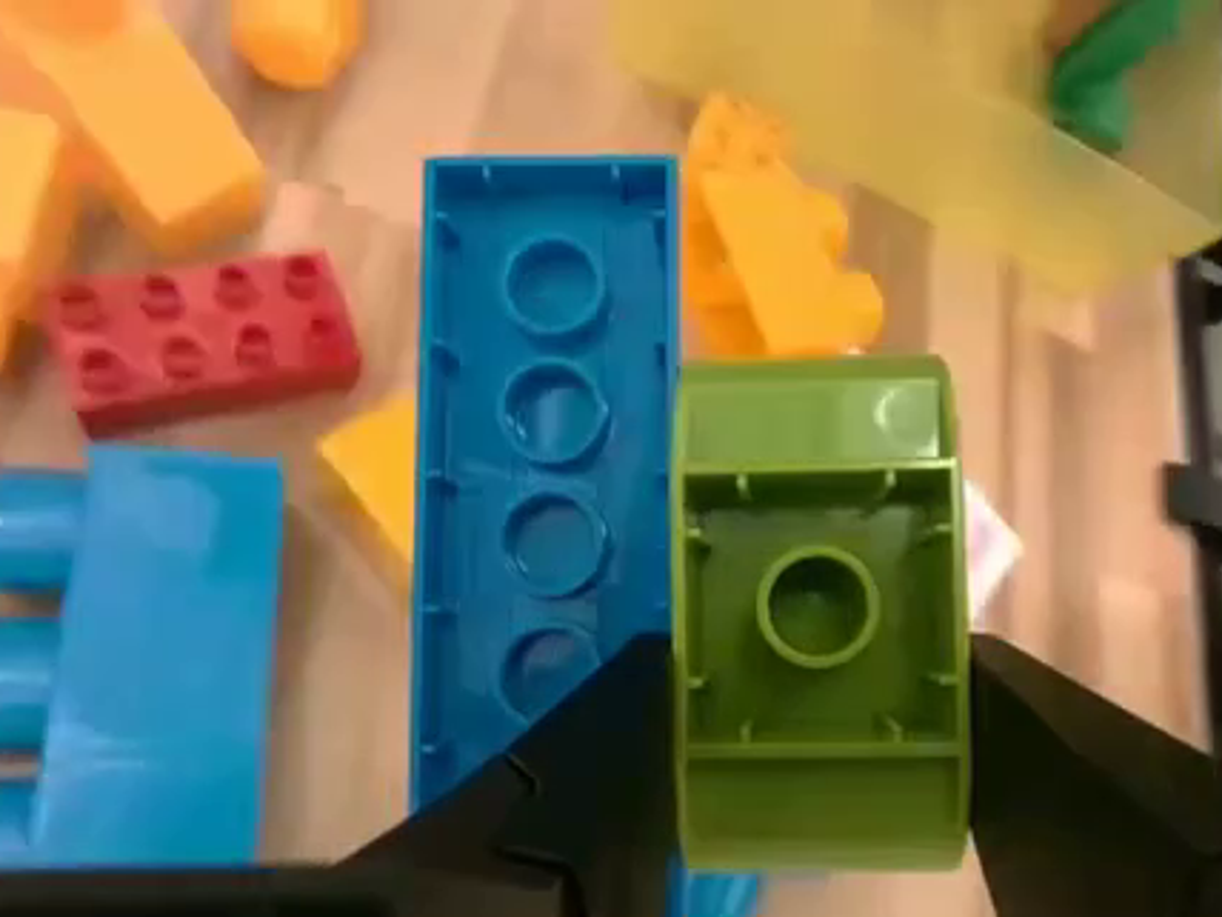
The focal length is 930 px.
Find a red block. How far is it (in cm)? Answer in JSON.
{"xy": [206, 327], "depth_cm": 22.2}
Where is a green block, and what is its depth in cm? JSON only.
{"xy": [812, 618], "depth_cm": 10.6}
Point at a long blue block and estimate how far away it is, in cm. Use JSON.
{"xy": [532, 455], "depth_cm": 12.9}
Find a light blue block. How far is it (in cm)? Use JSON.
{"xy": [92, 687], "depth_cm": 18.0}
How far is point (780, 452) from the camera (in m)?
0.104
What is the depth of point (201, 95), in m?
0.229
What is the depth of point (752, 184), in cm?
29.6
